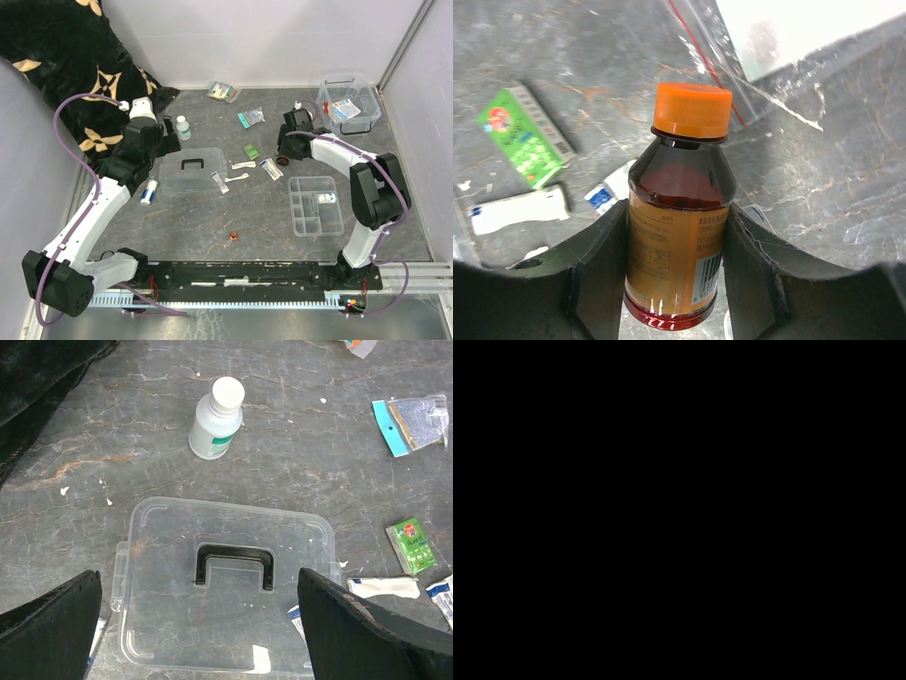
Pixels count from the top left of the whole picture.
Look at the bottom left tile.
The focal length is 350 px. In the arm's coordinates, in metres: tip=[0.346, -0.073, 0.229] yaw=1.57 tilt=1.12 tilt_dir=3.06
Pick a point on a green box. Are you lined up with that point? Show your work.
Green box: pixel (411, 543)
Spot straight below the gripper: (167, 600)
Error right in the image ~ 0.271 m
Error up in the image ~ 0.061 m
Image right, in the arm's axes = (cos(yaw), sin(yaw)) = (cos(1.57), sin(1.57)) = (0.001, 1.000)
Image up, in the arm's axes = (-sin(yaw), cos(yaw)) = (-1.000, 0.001)
Move = error right * image right + error up * image up = 0.271 * (0.001, 1.000) + 0.061 * (-1.000, 0.001) = (-0.061, 0.271) m
Target = tip + move = (0.346, -0.073) + (-0.061, 0.271) = (0.285, 0.198) m
Distance to move = sqrt((-0.061)**2 + 0.271**2) = 0.278 m
Lined up (within 0.02 m)? 0.278 >= 0.02, so no
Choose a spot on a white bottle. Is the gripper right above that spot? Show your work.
White bottle: pixel (216, 420)
Spot straight below the gripper: (167, 600)
Error right in the image ~ 0.039 m
Error up in the image ~ 0.160 m
Image right, in the arm's axes = (cos(yaw), sin(yaw)) = (cos(1.57), sin(1.57)) = (0.001, 1.000)
Image up, in the arm's axes = (-sin(yaw), cos(yaw)) = (-1.000, 0.001)
Move = error right * image right + error up * image up = 0.039 * (0.001, 1.000) + 0.160 * (-1.000, 0.001) = (-0.160, 0.039) m
Target = tip + move = (0.346, -0.073) + (-0.160, 0.039) = (0.186, -0.034) m
Distance to move = sqrt((-0.160)**2 + 0.039**2) = 0.165 m
Lined up (within 0.02 m)? 0.165 >= 0.02, so no
